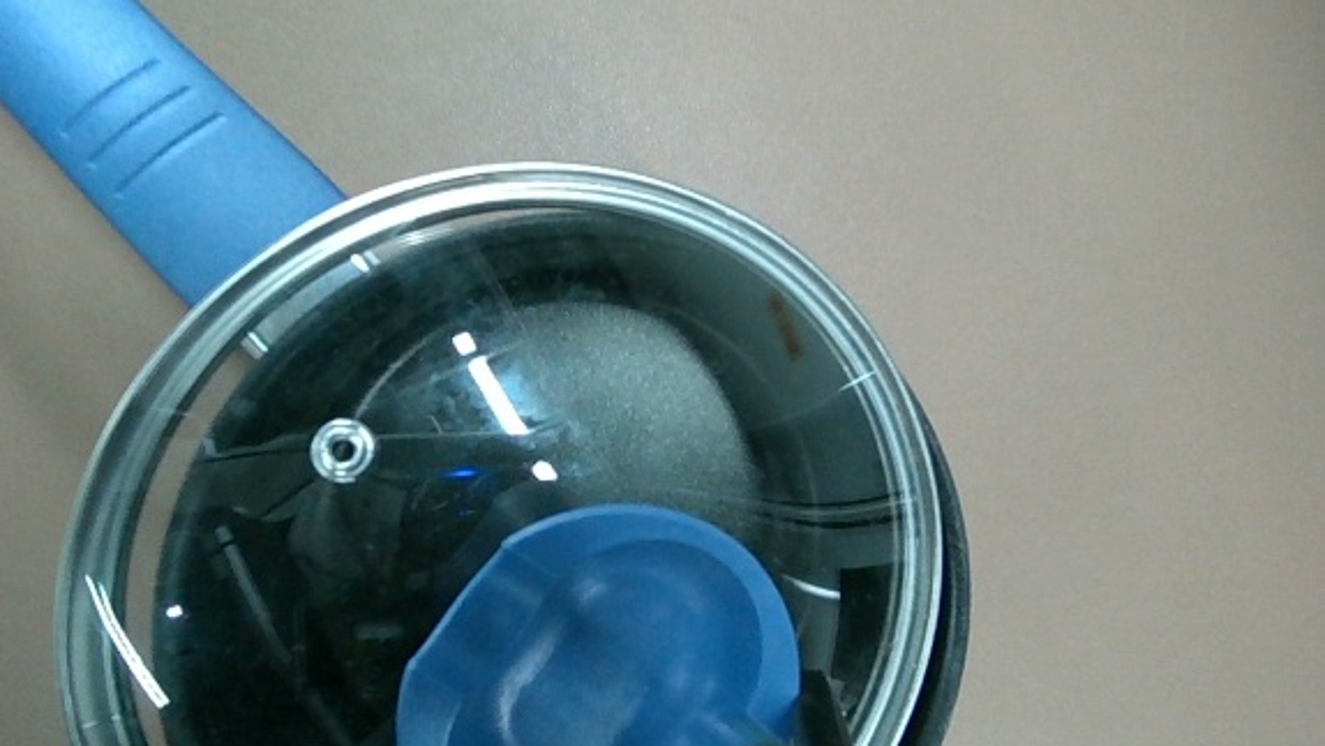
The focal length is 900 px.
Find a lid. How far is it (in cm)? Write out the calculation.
Location: (476, 354)
Opposite edges: (75, 520), (923, 439)
Apparent size = sqrt((923 - 75)**2 + (520 - 439)**2) = 852 px
Physical size ~ 17.9 cm
Distance = focal length * physical size / apparent size = 900 * 17.9 / 852 = 18.9 cm
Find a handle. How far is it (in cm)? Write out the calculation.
Location: (195, 178)
Opposite edges: (22, 121), (138, 5)
Apparent size = sqrt((138 - 22)**2 + (121 - 5)**2) = 164 px
Physical size ~ 2.9 cm
Distance = focal length * physical size / apparent size = 900 * 2.9 / 164 = 15.9 cm
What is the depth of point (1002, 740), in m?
0.29
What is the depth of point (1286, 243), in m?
0.30
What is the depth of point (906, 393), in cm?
20.5
